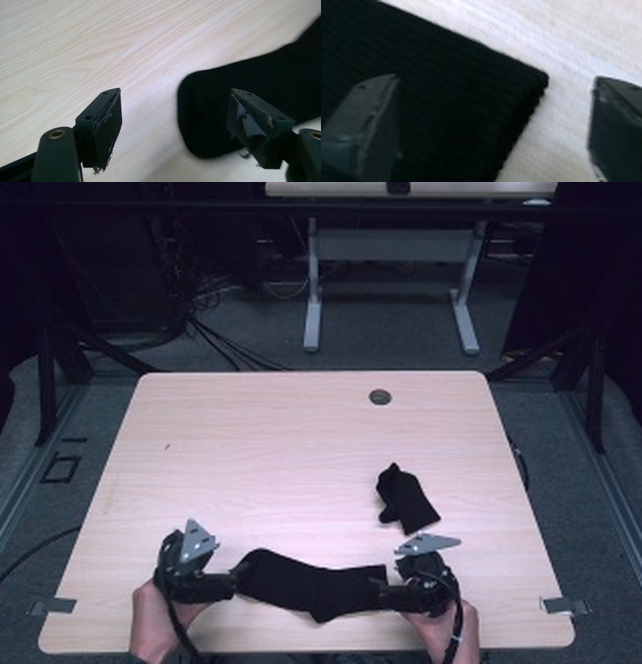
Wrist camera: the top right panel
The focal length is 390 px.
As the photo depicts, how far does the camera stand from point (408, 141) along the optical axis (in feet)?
0.374

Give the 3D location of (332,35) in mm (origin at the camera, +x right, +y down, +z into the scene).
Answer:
(-55, -20, 140)

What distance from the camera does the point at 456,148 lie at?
0.119m

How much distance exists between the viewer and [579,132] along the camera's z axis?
12.9 centimetres

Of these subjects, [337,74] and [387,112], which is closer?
[387,112]

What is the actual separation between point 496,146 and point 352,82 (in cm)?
5.1

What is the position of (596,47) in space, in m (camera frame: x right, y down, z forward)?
(0.040, -0.015, 0.139)

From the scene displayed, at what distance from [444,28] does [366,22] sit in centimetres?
2.9

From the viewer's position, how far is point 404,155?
112 millimetres

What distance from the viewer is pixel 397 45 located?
133mm

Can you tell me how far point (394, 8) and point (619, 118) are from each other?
0.098 metres

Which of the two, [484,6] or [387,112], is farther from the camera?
[484,6]

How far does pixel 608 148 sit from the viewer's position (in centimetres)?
8.8

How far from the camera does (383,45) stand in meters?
0.134

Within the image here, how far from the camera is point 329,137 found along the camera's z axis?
65mm

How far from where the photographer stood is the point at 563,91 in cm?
13.4

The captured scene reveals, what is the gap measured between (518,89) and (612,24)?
0.141 feet

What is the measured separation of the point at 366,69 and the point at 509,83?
0.048 metres

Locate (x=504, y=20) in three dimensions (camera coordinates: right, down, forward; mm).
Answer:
(8, -26, 145)

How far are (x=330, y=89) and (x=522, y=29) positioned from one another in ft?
0.229
